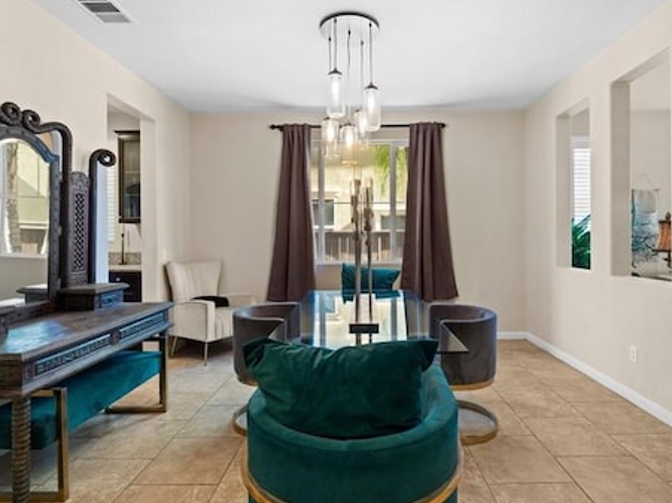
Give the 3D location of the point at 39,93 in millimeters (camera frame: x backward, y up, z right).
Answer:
(-2908, 997, -1847)

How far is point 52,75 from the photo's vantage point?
3.03 metres

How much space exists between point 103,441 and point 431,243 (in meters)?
3.46

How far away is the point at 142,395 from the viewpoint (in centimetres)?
362

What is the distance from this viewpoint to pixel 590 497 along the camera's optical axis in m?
2.06

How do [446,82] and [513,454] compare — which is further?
[446,82]

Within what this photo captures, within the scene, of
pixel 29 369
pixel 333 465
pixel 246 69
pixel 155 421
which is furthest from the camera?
pixel 246 69

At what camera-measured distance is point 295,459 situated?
1.39 metres

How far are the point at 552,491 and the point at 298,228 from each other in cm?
351

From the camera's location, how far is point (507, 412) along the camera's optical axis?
307 cm

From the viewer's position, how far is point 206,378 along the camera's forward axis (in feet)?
13.0

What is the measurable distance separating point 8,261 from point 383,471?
2.38 m

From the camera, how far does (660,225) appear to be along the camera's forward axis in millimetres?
4321

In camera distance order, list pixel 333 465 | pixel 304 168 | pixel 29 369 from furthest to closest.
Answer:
1. pixel 304 168
2. pixel 29 369
3. pixel 333 465

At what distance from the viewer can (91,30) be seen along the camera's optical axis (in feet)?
10.5

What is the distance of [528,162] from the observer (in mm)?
4971

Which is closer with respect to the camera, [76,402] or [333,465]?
[333,465]

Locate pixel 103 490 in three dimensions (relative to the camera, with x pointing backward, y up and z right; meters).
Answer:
(-2.29, -1.16, -1.12)

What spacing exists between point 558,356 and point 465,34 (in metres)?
3.11

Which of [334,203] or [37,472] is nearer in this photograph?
[37,472]

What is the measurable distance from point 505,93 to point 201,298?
12.5 feet

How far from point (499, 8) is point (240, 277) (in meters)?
3.82

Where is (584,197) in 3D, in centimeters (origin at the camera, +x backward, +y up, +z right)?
(-505, 64, 290)
